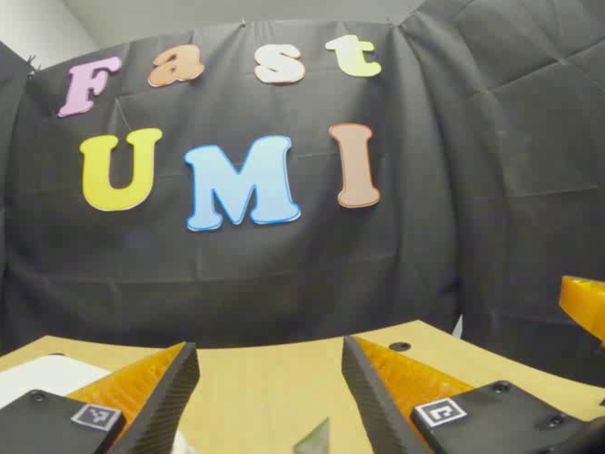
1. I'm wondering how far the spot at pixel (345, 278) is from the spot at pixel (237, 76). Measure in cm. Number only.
106
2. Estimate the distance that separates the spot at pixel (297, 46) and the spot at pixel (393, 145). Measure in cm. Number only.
69
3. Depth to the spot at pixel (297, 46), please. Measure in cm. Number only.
112
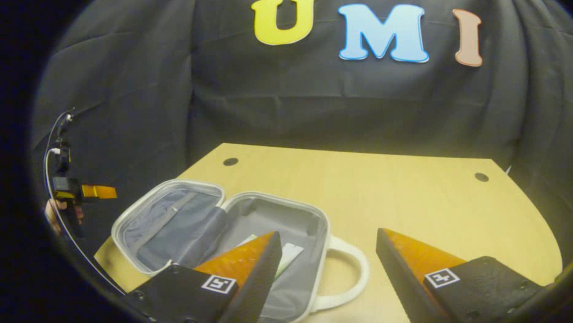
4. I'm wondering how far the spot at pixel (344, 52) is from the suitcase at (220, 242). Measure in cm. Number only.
80
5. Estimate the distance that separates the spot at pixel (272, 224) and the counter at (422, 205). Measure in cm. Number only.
35
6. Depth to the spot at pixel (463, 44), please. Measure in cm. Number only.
39
